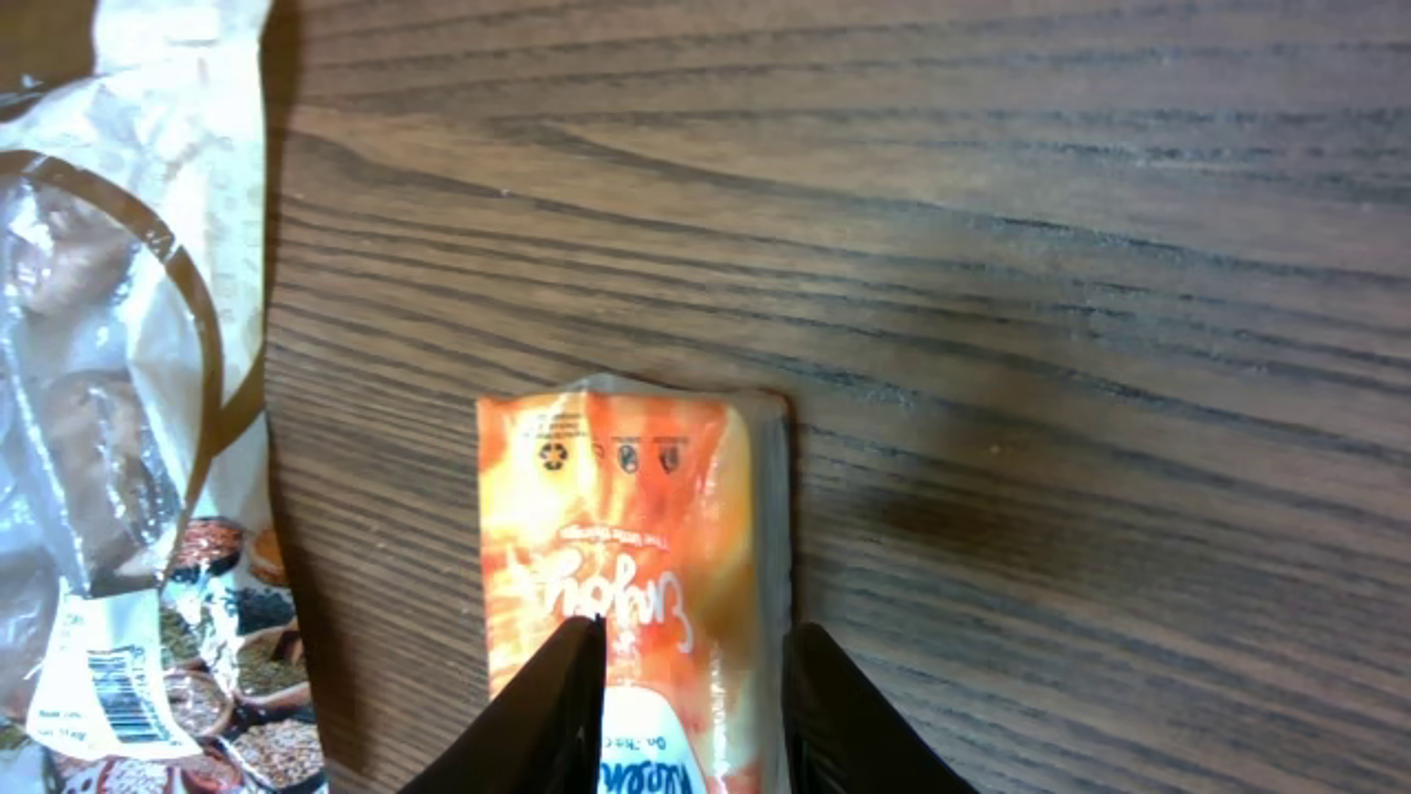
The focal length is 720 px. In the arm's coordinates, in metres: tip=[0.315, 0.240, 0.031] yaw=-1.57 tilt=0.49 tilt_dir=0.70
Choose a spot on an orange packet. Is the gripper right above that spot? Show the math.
Orange packet: pixel (633, 473)
Going straight down, the gripper lands at: (730, 617)
Offset right in the image ~ -0.015 m
Offset up in the image ~ 0.022 m
Image right, in the arm's axes = (cos(yaw), sin(yaw)) = (cos(-1.57), sin(-1.57)) = (0.001, -1.000)
Image up, in the arm's axes = (-sin(yaw), cos(yaw)) = (1.000, 0.001)
Move = offset right * image right + offset up * image up = -0.015 * (0.001, -1.000) + 0.022 * (1.000, 0.001) = (0.022, 0.015) m
Goal = tip + move = (0.315, 0.240) + (0.022, 0.015) = (0.337, 0.255) m
Distance to move = sqrt(0.022**2 + 0.015**2) = 0.027 m
Lined up (within 0.02 m)? 0.027 >= 0.02, so no
